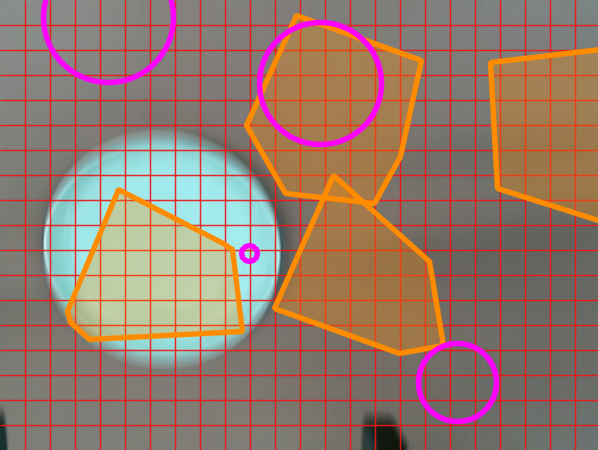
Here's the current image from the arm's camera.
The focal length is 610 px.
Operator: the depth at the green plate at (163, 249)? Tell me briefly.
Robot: Estimated at 0.520 m.
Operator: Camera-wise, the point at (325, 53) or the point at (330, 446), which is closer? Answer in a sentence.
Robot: The point at (325, 53) is closer to the camera.
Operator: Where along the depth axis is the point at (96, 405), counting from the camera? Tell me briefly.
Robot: 0.564 m.
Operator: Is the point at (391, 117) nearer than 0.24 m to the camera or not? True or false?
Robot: false
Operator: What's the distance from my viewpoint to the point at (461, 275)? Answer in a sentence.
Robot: It's about 0.552 m away.
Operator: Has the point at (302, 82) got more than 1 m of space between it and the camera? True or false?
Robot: false
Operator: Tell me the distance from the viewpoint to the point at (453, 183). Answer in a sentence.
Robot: I'd say 0.527 m.
